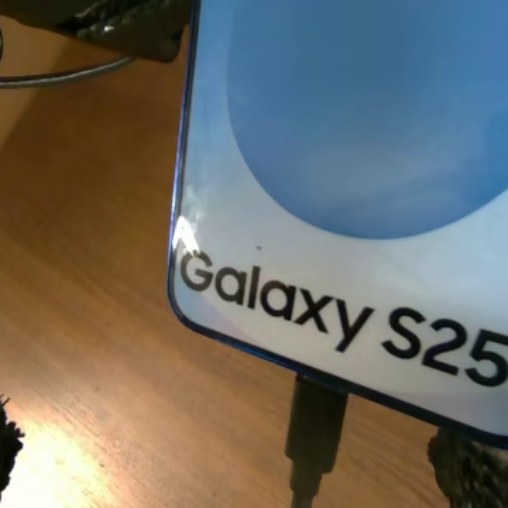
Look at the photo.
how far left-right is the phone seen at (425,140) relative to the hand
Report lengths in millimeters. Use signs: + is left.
-28
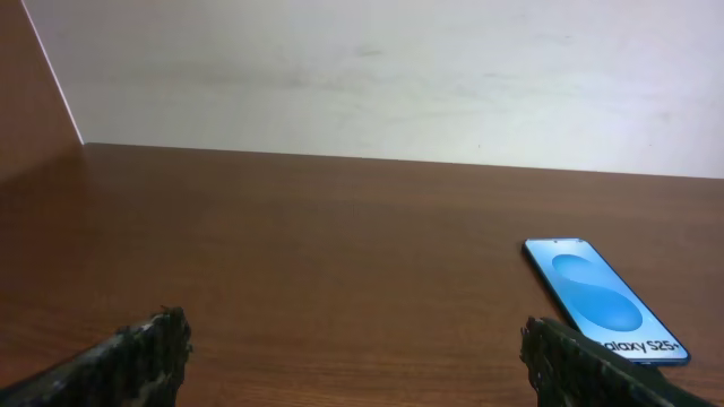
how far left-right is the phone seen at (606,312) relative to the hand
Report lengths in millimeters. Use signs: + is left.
-217
